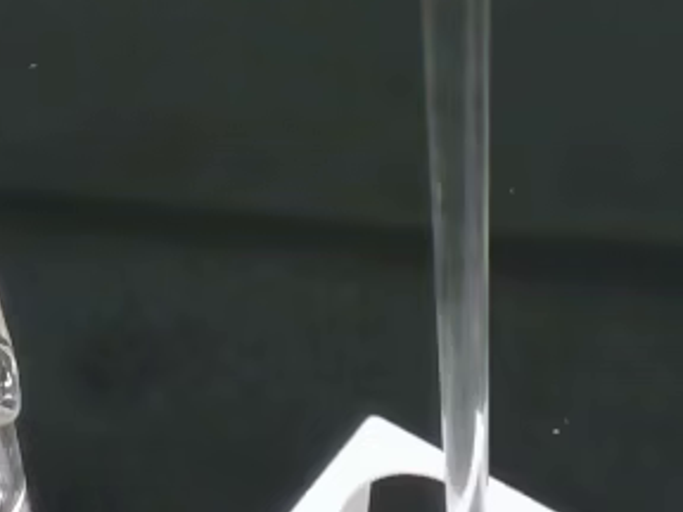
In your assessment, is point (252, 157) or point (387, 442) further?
point (252, 157)

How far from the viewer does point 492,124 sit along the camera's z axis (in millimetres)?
523

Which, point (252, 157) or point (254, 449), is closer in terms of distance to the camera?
point (254, 449)

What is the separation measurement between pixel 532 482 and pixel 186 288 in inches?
4.88

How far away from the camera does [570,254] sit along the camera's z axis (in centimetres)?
47.9

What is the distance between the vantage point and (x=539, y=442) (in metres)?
0.42

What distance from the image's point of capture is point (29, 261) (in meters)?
0.46

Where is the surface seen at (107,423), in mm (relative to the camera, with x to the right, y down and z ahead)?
(-68, 49, 420)

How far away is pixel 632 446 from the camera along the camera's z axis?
426 millimetres

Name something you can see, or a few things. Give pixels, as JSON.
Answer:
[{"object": "glass rod", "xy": [458, 197]}]

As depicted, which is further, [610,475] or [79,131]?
[79,131]

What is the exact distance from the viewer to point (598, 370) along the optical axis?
1.459 feet

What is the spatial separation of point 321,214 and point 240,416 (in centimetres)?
9.0

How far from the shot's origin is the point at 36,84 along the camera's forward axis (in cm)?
52.6

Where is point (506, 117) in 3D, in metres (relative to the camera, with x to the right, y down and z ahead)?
(0.059, -0.050, 0.526)

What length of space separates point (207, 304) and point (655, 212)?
155 mm

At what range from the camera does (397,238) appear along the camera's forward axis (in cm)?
48.0
